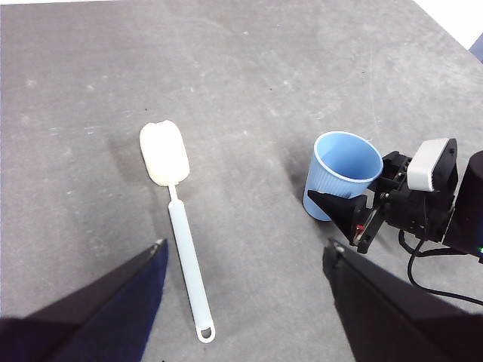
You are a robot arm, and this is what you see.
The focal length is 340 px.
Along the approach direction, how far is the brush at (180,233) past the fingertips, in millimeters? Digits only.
245
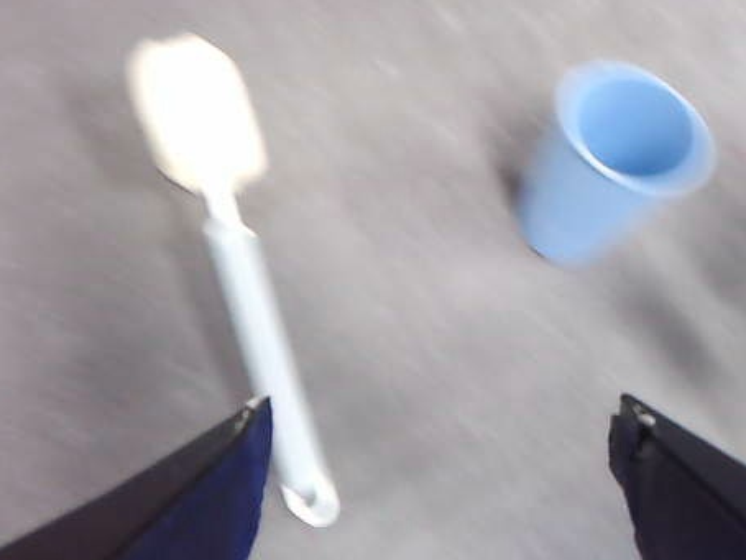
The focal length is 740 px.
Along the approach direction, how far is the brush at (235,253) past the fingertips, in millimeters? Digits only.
265
